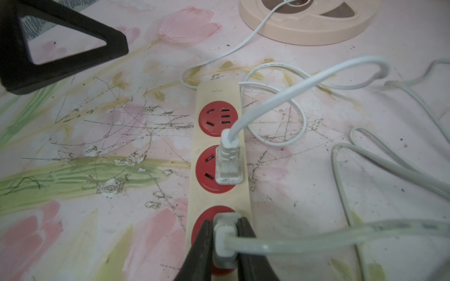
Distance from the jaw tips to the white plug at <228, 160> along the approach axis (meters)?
0.017
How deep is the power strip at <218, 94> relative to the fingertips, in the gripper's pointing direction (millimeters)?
101
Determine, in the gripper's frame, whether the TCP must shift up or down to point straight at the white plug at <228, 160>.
up
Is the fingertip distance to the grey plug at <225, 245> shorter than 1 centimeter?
No.
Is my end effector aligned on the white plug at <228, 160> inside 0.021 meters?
No.
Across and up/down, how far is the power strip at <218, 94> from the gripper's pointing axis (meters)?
0.006 to the left / 0.053 up
